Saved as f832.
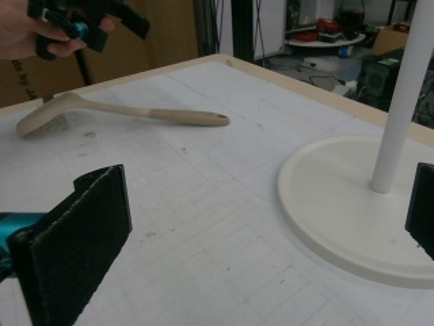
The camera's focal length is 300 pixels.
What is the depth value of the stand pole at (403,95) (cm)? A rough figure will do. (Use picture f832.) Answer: 23 centimetres.
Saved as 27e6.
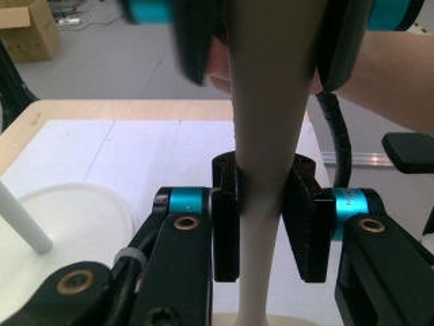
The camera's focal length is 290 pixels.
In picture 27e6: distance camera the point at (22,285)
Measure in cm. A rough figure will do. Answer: 32 centimetres.
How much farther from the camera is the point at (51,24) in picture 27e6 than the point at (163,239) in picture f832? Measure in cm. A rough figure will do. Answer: 198 centimetres.
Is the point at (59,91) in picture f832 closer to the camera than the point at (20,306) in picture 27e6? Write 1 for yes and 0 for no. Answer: 0
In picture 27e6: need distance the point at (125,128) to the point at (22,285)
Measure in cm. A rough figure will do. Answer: 30 centimetres.
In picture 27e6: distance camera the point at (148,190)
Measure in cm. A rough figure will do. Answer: 43 centimetres.
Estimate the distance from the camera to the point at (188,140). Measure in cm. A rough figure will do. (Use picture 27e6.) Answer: 52 centimetres.
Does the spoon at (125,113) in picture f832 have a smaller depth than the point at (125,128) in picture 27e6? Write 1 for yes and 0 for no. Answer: 1
